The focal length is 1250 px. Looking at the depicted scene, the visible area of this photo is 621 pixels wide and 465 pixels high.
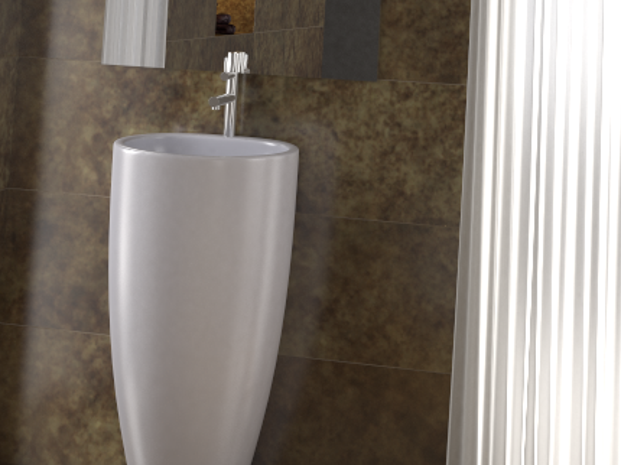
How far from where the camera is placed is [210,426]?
124 inches

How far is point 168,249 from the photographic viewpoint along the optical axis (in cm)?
304

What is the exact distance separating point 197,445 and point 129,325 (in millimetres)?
309

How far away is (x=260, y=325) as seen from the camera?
315 cm

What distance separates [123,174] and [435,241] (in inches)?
32.3

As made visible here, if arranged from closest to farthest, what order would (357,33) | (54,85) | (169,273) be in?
(169,273)
(357,33)
(54,85)

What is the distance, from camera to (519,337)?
328 centimetres

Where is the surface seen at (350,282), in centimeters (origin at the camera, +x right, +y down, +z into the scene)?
(10, 12, 341)

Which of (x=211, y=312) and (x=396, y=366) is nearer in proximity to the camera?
(x=211, y=312)

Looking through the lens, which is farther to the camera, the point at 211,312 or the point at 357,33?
the point at 357,33

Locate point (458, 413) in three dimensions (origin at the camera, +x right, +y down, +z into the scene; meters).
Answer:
(0.37, 0.42, 3.34)

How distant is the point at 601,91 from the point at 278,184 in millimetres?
833

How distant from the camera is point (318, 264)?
3.42 m

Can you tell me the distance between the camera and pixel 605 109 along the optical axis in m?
3.17

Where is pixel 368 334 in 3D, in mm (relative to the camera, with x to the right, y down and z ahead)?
(151, 245, 3424)

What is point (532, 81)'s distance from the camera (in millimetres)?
3169

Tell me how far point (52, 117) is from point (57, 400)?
2.43ft

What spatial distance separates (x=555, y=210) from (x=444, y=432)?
62 centimetres

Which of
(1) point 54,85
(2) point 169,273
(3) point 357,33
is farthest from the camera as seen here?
(1) point 54,85

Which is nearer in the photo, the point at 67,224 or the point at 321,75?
the point at 321,75

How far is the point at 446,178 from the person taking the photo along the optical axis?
330 centimetres

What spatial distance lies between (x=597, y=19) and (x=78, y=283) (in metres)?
1.56

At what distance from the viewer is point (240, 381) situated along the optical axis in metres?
3.16
